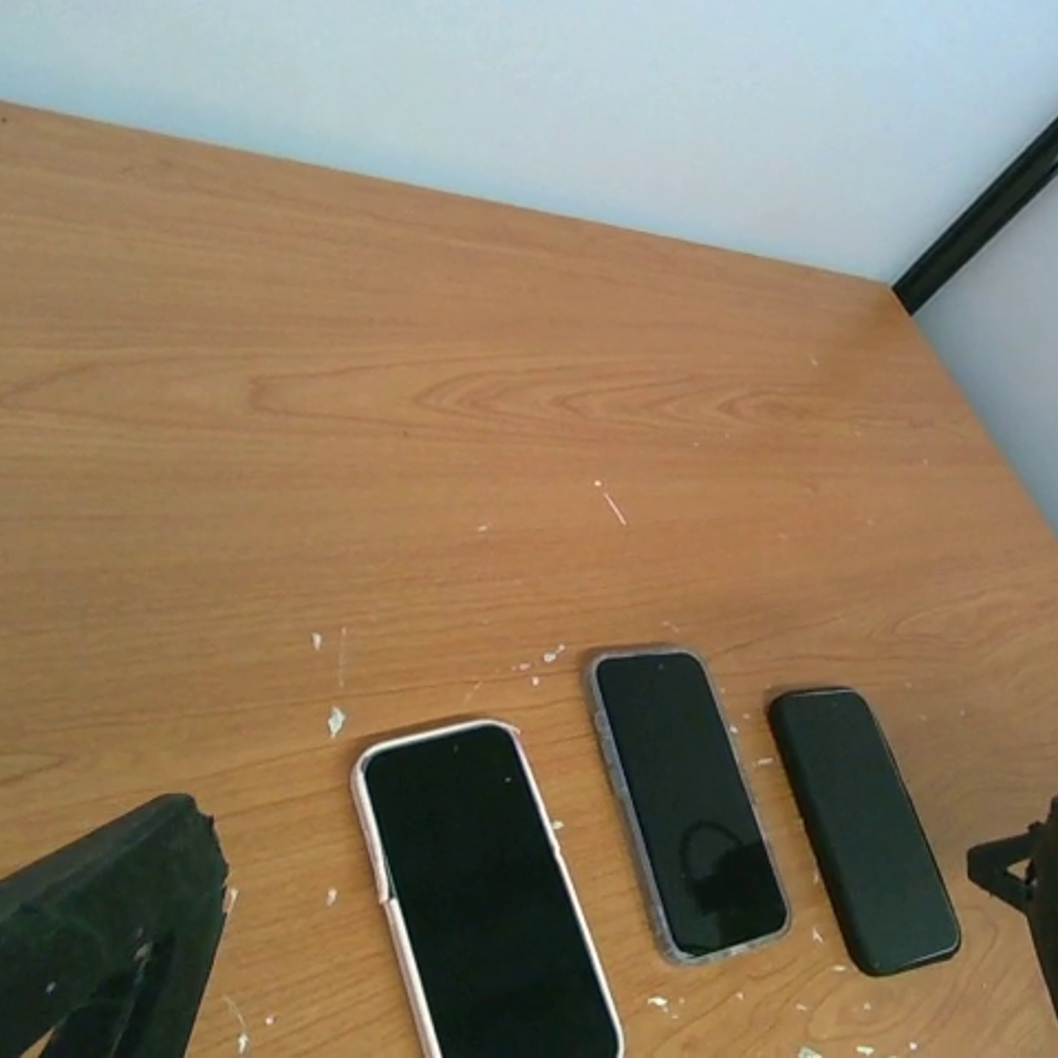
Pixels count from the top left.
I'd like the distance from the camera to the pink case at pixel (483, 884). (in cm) 35.3 cm.
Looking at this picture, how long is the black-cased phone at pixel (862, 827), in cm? Looks like 15.1 cm.
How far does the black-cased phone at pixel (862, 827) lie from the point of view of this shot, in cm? Its depth is about 46.7 cm.
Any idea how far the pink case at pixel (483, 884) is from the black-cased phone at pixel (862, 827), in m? ~0.221 m
